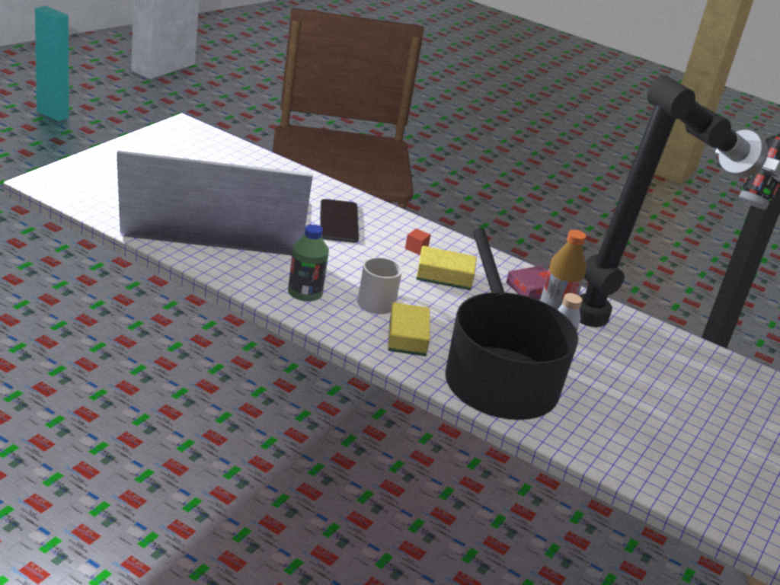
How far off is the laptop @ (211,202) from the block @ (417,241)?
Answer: ~0.41 m
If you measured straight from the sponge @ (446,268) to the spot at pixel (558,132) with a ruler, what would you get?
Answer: ~3.23 m
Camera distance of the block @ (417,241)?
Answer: ~2.12 m
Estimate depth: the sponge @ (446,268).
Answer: ~2.03 m
